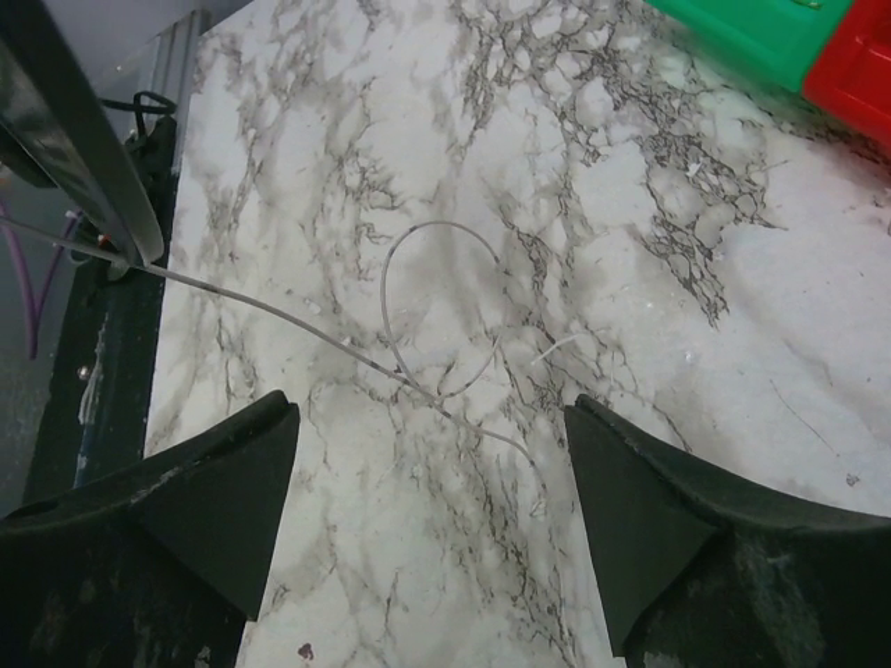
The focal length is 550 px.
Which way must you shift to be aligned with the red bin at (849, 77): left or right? right
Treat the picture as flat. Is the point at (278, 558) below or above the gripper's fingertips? below
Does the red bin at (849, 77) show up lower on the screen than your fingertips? no
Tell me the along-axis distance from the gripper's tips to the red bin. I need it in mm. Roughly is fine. 151
